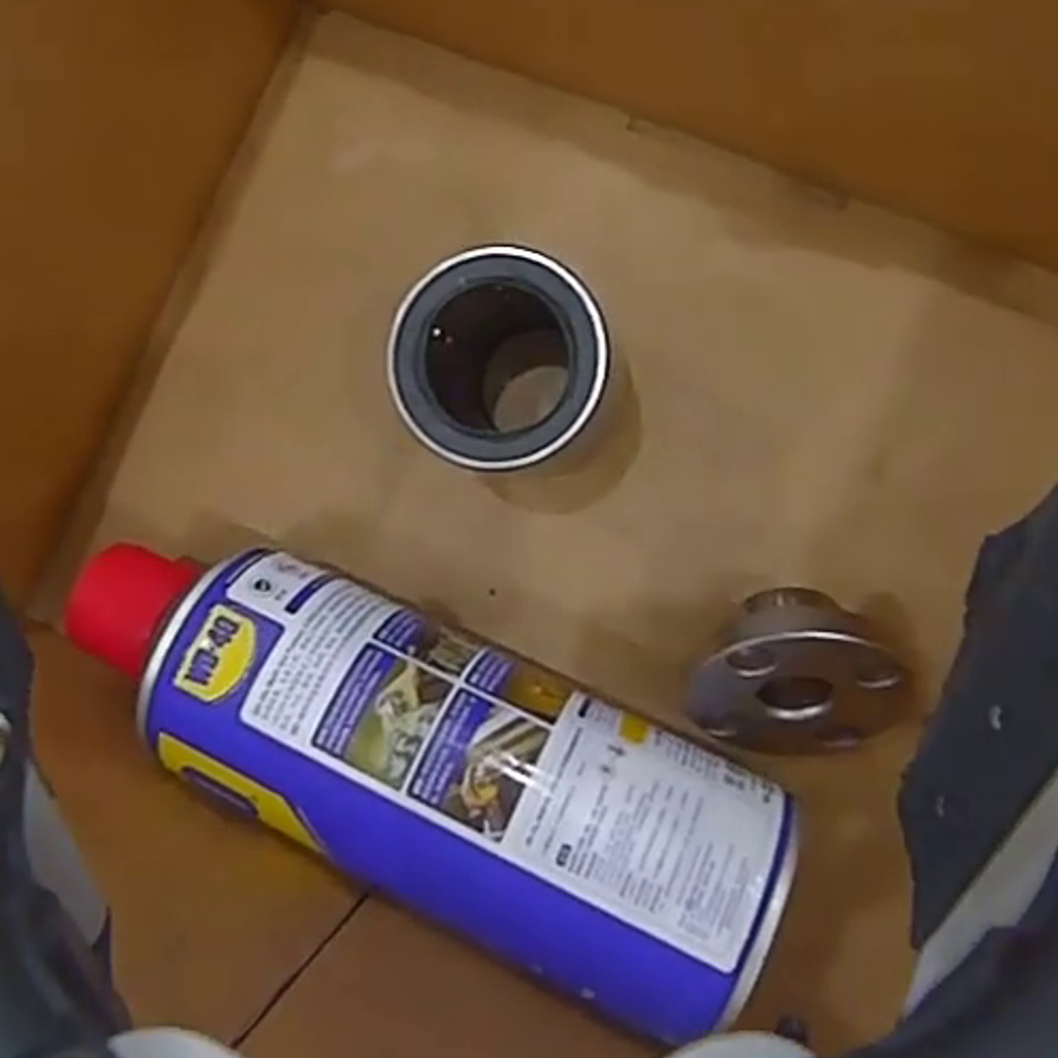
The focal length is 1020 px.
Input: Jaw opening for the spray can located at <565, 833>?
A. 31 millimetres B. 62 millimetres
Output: B
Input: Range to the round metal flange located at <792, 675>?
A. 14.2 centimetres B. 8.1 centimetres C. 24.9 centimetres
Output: C
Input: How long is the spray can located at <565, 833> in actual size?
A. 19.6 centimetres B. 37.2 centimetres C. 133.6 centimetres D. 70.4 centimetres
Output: A
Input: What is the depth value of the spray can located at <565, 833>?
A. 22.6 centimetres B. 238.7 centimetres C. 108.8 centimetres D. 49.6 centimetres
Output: A
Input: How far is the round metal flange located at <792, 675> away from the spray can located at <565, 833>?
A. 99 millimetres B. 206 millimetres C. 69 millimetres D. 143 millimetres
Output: C
